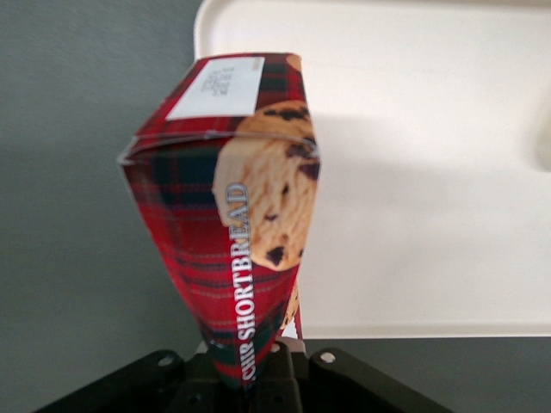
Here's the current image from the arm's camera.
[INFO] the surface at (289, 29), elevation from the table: 0.0 cm
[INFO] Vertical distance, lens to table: 25.8 cm
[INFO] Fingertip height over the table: 11.5 cm
